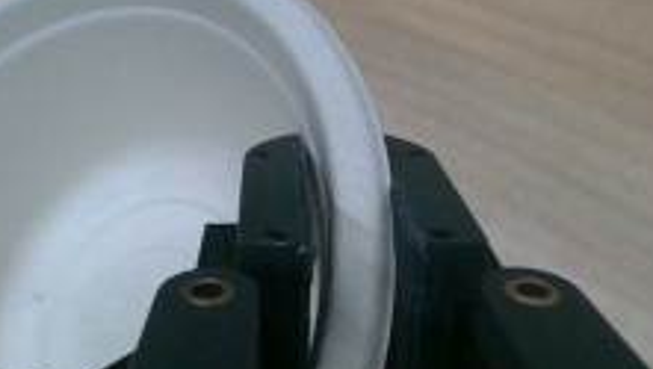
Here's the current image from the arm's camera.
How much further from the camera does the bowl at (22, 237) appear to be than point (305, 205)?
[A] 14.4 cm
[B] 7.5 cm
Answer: B
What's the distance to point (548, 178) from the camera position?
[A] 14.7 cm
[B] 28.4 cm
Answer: A
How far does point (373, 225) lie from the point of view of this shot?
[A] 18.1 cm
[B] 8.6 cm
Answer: B
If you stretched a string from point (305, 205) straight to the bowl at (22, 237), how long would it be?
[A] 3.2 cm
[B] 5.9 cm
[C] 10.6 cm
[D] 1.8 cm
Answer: C
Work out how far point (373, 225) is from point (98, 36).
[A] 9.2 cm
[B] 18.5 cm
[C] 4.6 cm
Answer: A
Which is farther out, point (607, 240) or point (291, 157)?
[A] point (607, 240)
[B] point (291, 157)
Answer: A
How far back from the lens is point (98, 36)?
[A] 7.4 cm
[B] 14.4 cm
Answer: B
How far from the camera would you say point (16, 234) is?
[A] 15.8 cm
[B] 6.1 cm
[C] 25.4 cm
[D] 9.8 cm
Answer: A
